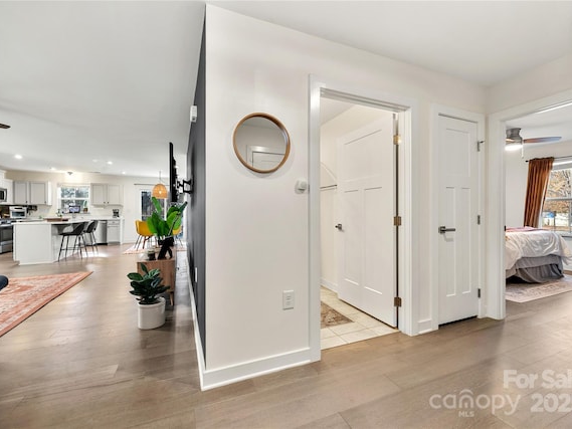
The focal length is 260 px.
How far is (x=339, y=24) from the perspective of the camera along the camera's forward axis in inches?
72.6

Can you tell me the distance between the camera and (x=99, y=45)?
2.15 m

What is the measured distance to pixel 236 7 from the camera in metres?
1.67

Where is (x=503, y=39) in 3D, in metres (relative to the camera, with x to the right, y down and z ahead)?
(1.71, -1.38, 2.04)

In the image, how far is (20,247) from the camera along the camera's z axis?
5.38 metres

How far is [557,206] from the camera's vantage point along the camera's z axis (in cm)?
548

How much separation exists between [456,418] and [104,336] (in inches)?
108

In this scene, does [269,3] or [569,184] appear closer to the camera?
[269,3]

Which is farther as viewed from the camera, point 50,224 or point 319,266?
point 50,224

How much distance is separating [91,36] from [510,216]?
26.2 ft

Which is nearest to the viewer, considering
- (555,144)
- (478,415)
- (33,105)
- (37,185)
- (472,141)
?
(478,415)

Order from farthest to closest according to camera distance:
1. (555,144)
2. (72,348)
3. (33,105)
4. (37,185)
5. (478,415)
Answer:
(37,185), (555,144), (33,105), (72,348), (478,415)

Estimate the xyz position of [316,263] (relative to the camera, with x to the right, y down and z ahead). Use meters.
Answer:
(0.23, 0.37, 1.93)

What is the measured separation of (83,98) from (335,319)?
12.8 feet

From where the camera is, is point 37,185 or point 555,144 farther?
point 37,185

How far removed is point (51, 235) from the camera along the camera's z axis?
18.6 ft

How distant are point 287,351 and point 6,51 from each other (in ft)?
11.1

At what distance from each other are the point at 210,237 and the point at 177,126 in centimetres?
326

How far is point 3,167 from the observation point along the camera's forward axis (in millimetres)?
7380

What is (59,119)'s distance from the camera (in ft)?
12.4

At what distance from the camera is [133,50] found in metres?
2.23

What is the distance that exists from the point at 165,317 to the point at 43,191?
8466 mm

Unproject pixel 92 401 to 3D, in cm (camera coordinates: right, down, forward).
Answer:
(-114, 111, 153)
